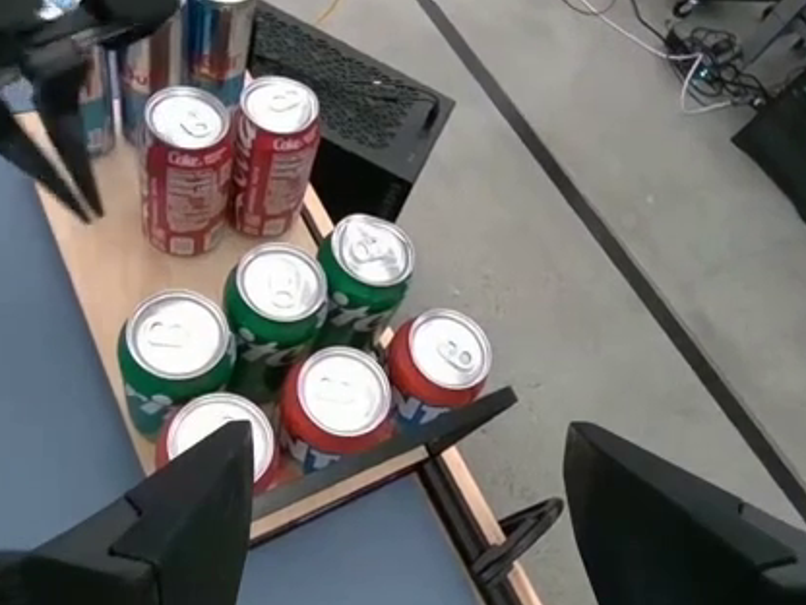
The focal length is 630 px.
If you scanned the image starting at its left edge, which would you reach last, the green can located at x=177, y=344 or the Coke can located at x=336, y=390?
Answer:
the Coke can
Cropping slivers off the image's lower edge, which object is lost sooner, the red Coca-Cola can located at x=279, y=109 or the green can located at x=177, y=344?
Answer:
the green can
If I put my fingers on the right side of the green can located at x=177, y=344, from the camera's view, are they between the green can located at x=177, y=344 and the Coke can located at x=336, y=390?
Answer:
yes
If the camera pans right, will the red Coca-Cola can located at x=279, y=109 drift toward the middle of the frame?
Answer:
no
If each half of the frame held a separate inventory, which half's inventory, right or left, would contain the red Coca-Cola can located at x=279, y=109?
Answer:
left
